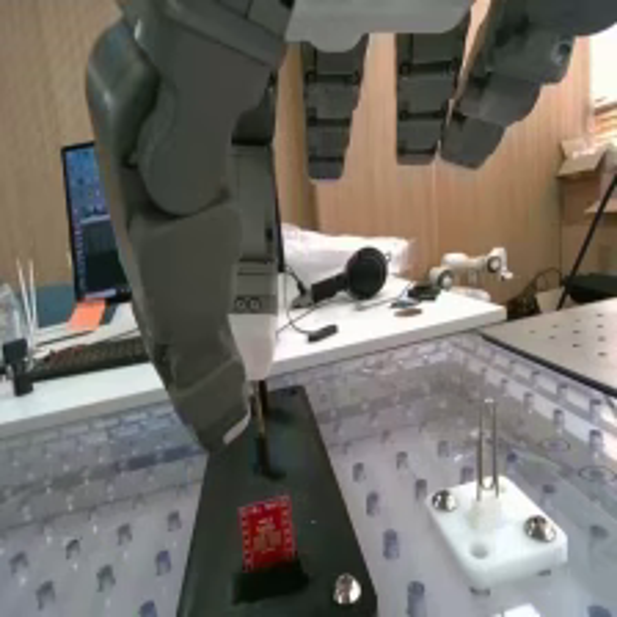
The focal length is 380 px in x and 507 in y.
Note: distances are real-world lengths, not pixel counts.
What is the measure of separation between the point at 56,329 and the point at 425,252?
7.262 ft

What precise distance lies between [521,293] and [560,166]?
78.6cm

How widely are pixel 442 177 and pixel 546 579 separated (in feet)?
9.11

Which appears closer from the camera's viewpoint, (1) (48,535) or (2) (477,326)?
(1) (48,535)

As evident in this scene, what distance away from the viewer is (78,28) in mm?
2432

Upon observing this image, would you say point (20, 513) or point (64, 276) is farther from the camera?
point (64, 276)

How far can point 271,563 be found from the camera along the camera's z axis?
13.9 cm

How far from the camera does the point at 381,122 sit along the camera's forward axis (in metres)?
2.53

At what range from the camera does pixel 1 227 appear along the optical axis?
7.990 feet

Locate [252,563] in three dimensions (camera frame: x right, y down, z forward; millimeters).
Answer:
(-22, 71, 139)

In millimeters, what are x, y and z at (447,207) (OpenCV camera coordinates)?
(968, -537, 2699)

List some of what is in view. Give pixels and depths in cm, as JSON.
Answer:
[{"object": "white block", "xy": [499, 549], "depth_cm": 13.7}, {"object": "black plate", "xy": [229, 483], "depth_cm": 19.9}, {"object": "black holder", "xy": [274, 579], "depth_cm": 13.5}, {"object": "small red circuit board", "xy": [265, 532], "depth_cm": 14.0}]

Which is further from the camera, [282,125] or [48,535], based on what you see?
[282,125]

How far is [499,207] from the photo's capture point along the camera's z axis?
2.80m

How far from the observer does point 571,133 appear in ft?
9.37

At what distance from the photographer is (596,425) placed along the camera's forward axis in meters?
0.21

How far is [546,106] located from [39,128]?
3.56m

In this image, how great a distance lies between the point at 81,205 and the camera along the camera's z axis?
96.3cm
